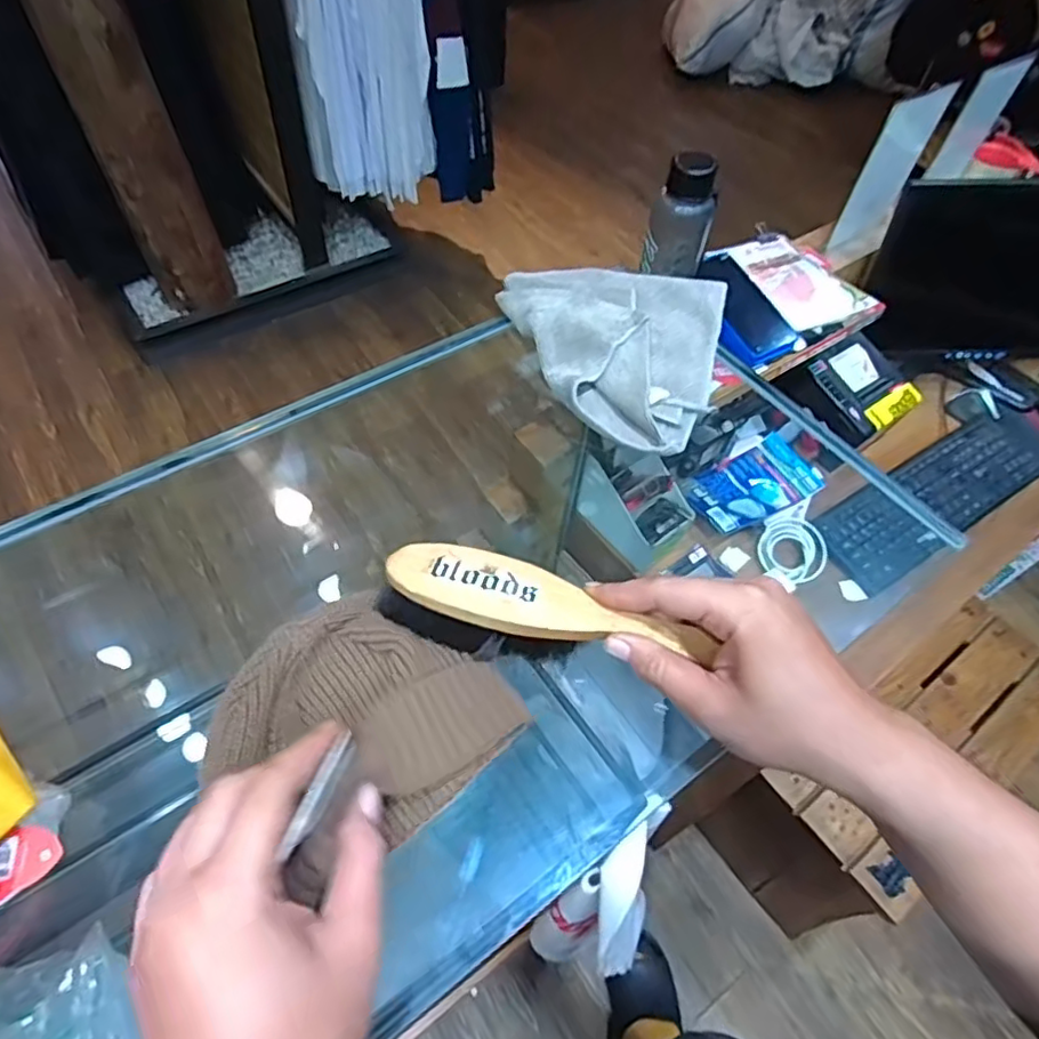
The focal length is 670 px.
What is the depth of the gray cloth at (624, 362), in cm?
58.1
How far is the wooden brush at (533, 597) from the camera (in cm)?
41.4
